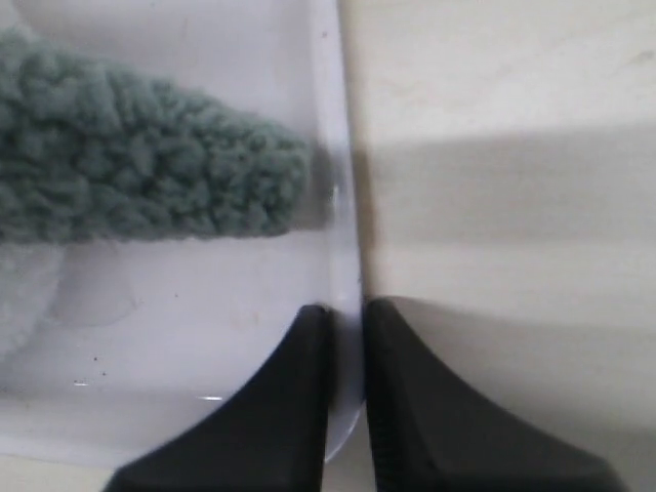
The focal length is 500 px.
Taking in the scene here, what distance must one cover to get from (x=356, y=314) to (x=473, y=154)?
0.145 ft

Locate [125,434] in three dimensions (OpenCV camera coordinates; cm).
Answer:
(-5.5, 5.7, 13.9)

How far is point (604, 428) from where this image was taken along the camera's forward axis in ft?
0.33

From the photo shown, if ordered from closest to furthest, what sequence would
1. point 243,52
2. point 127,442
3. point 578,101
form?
point 578,101 → point 243,52 → point 127,442

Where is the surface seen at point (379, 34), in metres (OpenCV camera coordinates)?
(0.011, -0.039, 0.105)

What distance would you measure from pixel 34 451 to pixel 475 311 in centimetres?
13.2

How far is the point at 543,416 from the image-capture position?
0.10 metres

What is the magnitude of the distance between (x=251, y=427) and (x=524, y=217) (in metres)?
0.07

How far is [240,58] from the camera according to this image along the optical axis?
119mm

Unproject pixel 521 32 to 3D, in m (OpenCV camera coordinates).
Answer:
(0.037, -0.037, 0.097)

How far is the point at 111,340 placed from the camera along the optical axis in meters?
0.14

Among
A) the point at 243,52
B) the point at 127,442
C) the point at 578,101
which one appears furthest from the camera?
the point at 127,442

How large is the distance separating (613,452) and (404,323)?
0.158ft

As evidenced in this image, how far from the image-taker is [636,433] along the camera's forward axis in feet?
0.33

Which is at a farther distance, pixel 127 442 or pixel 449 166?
pixel 127 442

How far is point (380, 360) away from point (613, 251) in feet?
0.16

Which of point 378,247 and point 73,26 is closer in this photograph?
point 378,247

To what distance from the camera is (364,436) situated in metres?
0.12

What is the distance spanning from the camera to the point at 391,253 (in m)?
0.11

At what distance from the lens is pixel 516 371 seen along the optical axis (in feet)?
0.34

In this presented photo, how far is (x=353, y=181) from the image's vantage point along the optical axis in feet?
0.36

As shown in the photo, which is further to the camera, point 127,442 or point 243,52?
point 127,442

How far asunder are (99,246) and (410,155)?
0.09 meters
